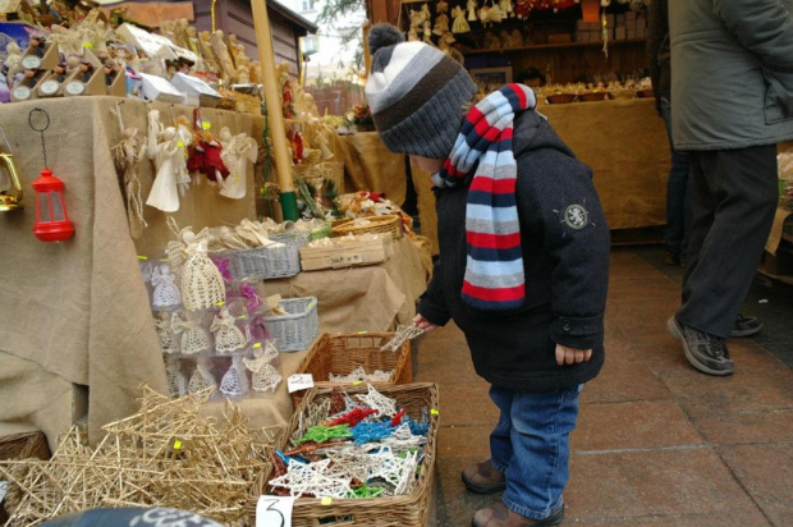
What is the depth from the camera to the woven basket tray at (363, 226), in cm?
334.2
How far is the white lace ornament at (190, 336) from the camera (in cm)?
209.4
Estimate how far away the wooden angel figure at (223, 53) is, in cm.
394.8
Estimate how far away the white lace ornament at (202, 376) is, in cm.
213.3
